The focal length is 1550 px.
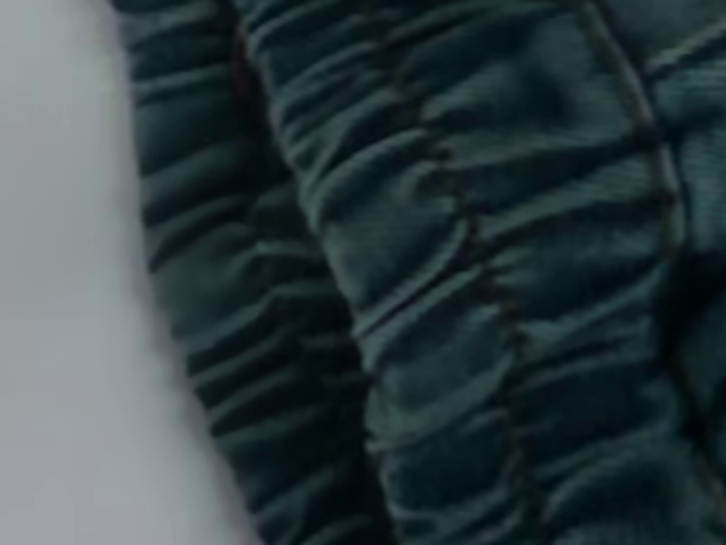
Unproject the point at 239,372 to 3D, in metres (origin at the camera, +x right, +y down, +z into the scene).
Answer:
(-0.015, 0.012, 0.193)

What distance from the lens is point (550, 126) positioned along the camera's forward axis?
0.186 m

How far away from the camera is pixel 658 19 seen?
188mm

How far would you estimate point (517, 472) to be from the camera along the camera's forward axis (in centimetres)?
18.6

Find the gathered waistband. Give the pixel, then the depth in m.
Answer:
[387,269], 0.184 m

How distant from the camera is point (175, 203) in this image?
0.644ft

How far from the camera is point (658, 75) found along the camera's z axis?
0.186 metres

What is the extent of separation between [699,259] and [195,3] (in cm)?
7.0

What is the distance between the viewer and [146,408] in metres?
0.195

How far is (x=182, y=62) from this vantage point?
0.652ft

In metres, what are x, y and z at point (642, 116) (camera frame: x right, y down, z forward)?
(0.033, -0.018, 0.185)

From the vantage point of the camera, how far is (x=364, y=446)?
191 millimetres

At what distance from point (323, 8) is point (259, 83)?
0.013 metres
